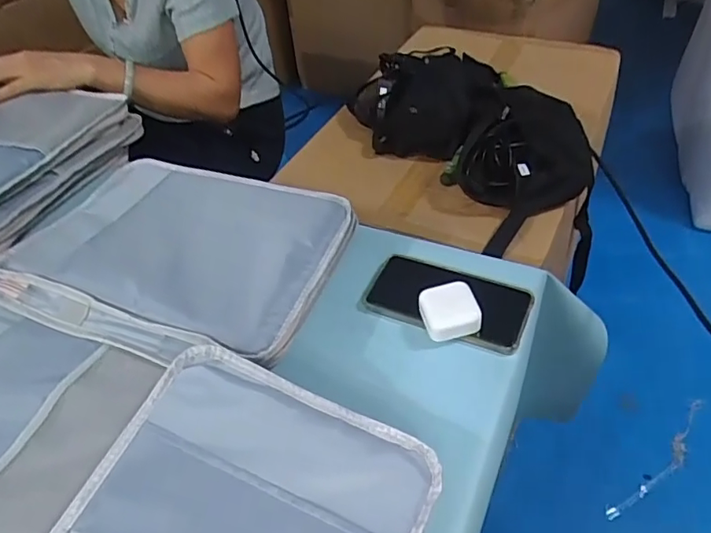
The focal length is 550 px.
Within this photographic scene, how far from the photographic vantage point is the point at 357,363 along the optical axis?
0.53 meters

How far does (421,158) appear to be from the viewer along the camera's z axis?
0.83 metres

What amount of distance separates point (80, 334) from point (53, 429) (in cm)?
8.9

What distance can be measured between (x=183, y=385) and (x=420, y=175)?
0.49 metres

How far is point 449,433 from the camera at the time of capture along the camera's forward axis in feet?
1.55

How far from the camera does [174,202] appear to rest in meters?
0.62

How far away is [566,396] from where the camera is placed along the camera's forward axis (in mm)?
752

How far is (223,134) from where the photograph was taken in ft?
3.58

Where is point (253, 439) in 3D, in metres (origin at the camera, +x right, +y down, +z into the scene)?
(-0.077, 0.132, 0.422)

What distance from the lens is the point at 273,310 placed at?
52.0 centimetres

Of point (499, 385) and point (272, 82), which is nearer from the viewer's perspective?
point (499, 385)

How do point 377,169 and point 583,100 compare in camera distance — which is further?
point 583,100

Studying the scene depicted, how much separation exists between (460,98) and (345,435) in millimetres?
582

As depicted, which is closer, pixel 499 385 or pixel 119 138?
pixel 499 385

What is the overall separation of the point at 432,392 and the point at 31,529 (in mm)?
329

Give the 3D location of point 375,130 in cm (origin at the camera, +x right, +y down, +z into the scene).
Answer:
(3.2, -21.1, 84.9)

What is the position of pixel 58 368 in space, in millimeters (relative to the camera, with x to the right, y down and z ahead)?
(-262, 90, 498)

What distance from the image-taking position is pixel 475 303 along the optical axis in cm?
52.6

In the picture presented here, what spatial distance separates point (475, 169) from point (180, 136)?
25.00 inches

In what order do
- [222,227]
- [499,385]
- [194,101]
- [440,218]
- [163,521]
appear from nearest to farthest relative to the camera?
[163,521], [499,385], [222,227], [440,218], [194,101]

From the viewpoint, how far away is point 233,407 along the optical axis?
1.419ft

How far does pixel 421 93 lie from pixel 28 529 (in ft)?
2.30

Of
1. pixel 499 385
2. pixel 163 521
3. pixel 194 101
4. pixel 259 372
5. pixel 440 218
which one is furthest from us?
pixel 194 101
